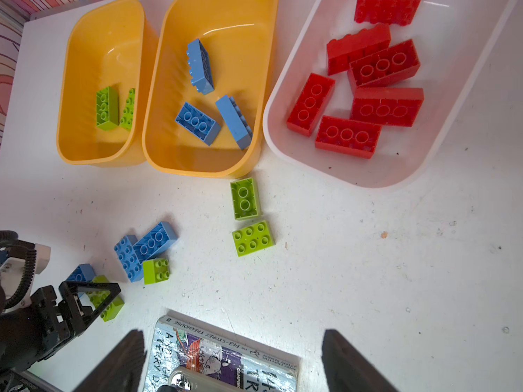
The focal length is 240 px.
1. What is the distance between the white container located at 454,29 and the small green lego located at 244,188, measured point to point in centimetres? Number only.
28.3
2. What is the length of the lime green studded plastic brick located at 253,238 at its widest or tallest, whichever is longer in centimetres? Number only.
4.8
3. Tell me the distance from the viewpoint to the white container located at 454,29. Use centimetres. Number only.
25.8
4. How much distance separates the camera from the small green lego located at 244,188 in centimetres? Number only.
31.2
5. The lime green studded plastic brick located at 253,238 — depth in centimetres? Number only.
30.0
